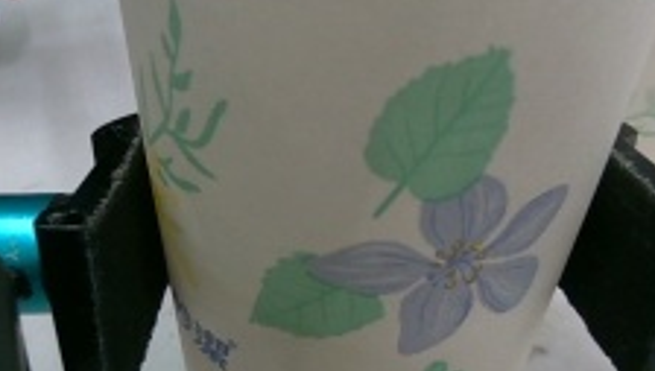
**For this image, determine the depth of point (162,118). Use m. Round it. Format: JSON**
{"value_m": 0.07}

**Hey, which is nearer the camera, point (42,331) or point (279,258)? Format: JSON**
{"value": "point (279,258)"}

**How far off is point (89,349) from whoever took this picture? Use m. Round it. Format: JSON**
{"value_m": 0.08}

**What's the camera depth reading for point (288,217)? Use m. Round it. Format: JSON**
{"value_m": 0.07}

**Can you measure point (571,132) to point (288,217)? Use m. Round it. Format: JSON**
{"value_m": 0.03}

